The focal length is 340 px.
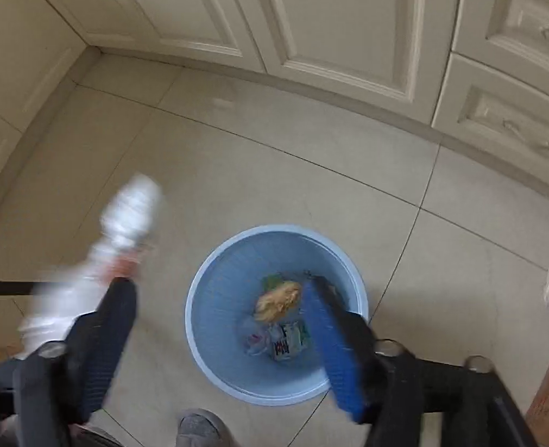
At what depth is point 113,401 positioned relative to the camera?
0.63m

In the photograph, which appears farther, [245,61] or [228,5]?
[245,61]

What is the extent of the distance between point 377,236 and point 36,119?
1.09 m

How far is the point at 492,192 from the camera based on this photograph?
0.61 m

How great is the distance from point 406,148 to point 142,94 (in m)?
0.73

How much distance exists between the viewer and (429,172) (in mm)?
656

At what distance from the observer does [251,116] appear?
77.1cm

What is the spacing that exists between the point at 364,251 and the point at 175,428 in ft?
1.75

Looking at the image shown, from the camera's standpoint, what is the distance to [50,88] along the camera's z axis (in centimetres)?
88.2

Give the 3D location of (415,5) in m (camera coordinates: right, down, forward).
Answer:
(0.208, -0.284, 0.357)

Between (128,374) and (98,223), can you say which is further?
(98,223)

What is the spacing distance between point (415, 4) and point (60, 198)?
968 millimetres

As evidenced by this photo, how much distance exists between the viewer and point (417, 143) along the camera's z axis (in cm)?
67.5

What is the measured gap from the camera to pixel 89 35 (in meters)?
0.86

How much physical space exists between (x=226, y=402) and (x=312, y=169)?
514 mm

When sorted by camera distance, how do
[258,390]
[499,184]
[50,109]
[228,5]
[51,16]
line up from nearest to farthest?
[258,390]
[228,5]
[499,184]
[51,16]
[50,109]

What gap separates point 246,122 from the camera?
769 millimetres

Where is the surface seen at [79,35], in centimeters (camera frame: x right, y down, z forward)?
(-65.3, -64.9, 87.7)

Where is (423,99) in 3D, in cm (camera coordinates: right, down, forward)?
(27.7, -21.3, 53.4)

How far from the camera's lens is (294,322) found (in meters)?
0.58

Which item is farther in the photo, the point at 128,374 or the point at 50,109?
the point at 50,109

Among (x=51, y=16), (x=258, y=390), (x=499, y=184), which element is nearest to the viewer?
(x=258, y=390)

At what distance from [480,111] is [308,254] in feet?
1.26
